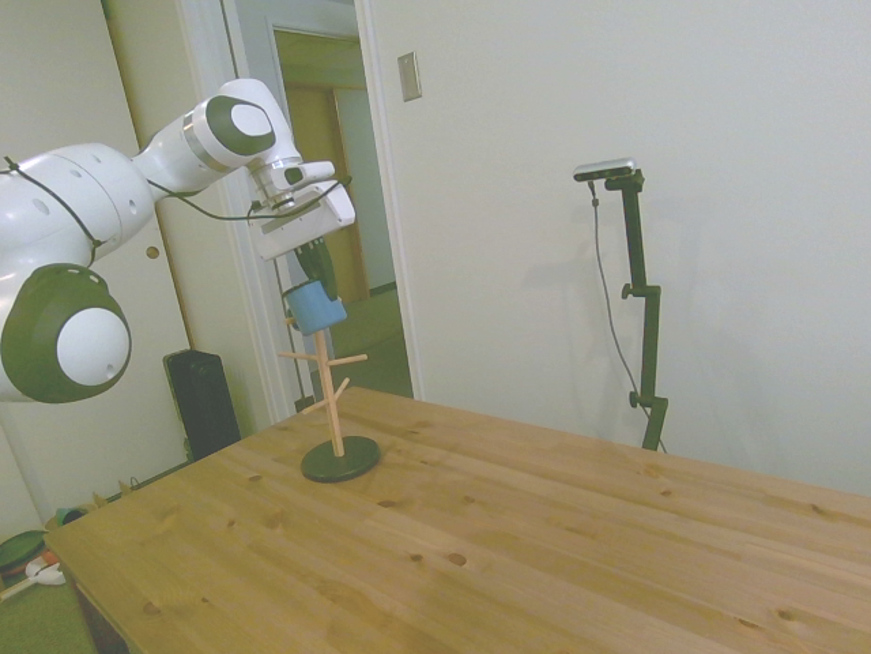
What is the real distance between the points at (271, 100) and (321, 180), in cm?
14.8
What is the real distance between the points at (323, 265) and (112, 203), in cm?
34.5
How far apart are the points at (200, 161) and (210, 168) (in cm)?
1.5
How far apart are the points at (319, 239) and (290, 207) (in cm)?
6.4
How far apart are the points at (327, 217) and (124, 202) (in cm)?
29.8
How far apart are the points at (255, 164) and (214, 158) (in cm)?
7.8
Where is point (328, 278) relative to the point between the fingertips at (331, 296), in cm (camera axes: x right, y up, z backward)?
-0.1, 2.7, 1.6
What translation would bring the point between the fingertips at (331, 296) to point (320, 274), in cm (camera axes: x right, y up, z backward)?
-1.4, 3.4, 1.9
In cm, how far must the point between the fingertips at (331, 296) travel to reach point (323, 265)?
5.5
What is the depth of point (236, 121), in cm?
71.6
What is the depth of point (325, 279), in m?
0.854
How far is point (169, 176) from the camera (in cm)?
75.5
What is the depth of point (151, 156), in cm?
74.2
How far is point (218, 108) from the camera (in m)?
0.705
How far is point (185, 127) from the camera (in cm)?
71.9
